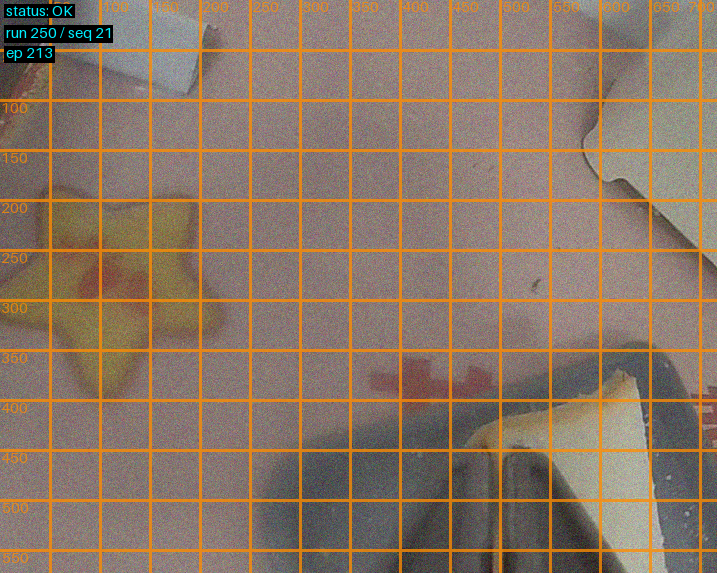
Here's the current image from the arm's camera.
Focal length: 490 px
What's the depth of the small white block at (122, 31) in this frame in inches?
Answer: 5.9 inches
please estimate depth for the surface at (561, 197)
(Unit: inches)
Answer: 8.4 inches
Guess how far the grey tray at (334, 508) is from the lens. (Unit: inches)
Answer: 4.8 inches
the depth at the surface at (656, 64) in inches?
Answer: 7.8 inches
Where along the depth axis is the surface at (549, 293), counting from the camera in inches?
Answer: 7.2 inches
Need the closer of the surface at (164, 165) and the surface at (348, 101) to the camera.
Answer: the surface at (164, 165)
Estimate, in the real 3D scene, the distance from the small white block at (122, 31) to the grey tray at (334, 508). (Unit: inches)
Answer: 6.3 inches
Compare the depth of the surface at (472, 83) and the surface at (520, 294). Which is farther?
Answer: the surface at (472, 83)
